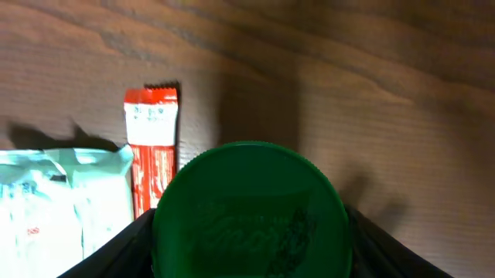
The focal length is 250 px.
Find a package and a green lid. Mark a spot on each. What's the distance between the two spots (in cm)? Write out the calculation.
Package: pixel (66, 201), depth ≈ 14.3 cm
Green lid: pixel (250, 222), depth ≈ 7.6 cm
Gap in the image plane ≈ 10.5 cm
Depth gap = 14.3 - 7.6 = 6.7 cm
Total distance = √(gap in the image plane² + depth gap²) = √(10.5² + 6.7²) = 12.5 cm
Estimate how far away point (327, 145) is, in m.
0.178
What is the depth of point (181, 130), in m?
0.165
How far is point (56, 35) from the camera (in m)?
0.146
